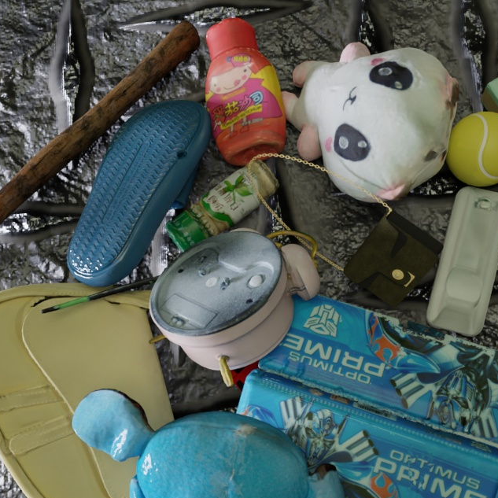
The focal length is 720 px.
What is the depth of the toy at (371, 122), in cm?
64.9
